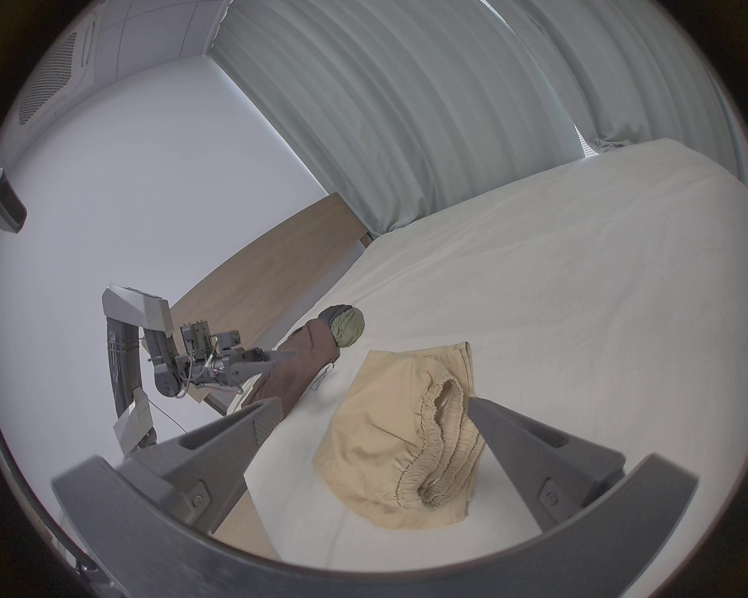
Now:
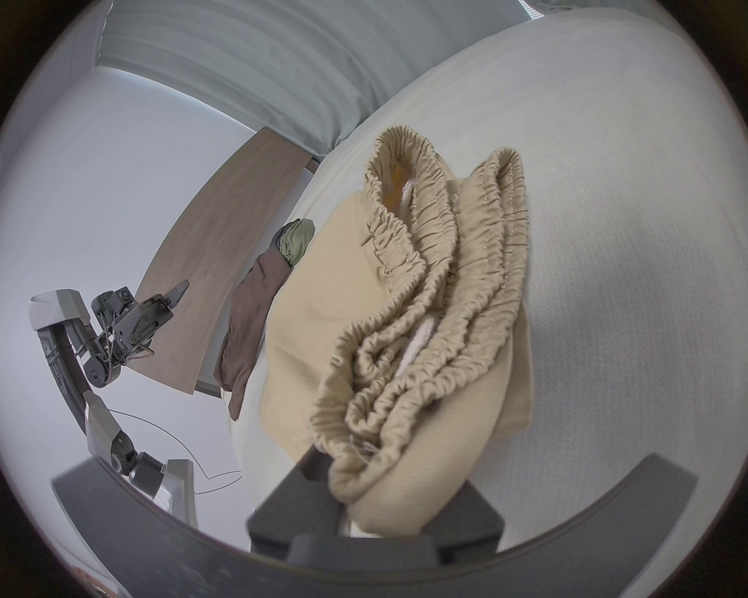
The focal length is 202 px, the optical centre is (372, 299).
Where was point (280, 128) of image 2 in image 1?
[348, 199]
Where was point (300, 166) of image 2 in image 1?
[356, 238]
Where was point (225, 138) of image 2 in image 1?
[300, 190]
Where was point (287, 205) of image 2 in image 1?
[336, 271]
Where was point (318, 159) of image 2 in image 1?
[372, 236]
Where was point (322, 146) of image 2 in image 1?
[379, 226]
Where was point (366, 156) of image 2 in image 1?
[418, 281]
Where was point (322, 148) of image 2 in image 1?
[378, 227]
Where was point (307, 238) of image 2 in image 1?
[359, 332]
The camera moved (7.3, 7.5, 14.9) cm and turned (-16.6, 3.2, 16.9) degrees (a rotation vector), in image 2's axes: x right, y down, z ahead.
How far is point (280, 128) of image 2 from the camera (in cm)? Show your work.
In image 1: (348, 199)
Lens distortion: too large to triangulate
Depth ≈ 95.8 cm
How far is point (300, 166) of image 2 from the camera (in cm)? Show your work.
In image 1: (356, 238)
Lens distortion: too large to triangulate
Depth ≈ 108.6 cm
